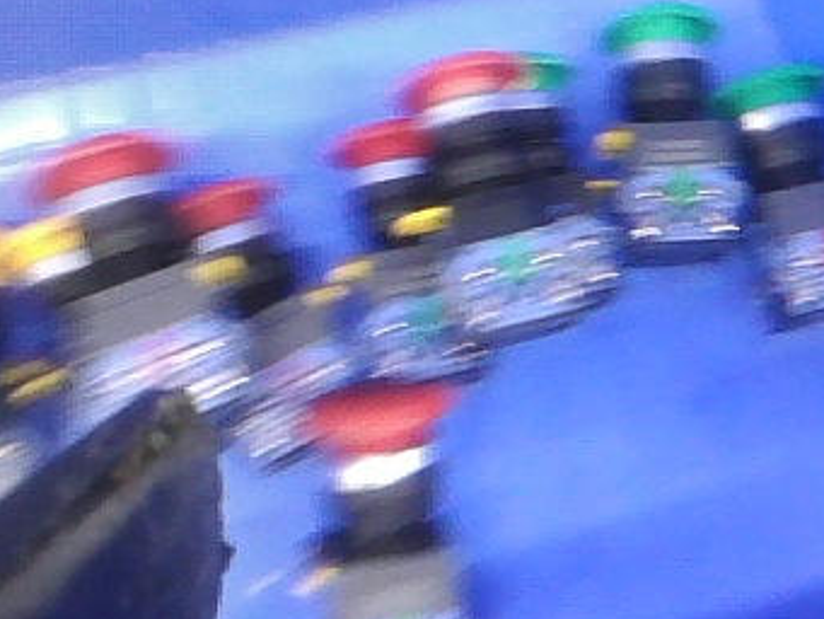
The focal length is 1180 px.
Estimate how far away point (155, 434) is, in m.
0.097
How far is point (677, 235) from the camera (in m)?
0.350
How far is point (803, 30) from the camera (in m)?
0.386
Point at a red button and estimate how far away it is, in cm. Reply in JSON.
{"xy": [363, 419], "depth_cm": 29.0}
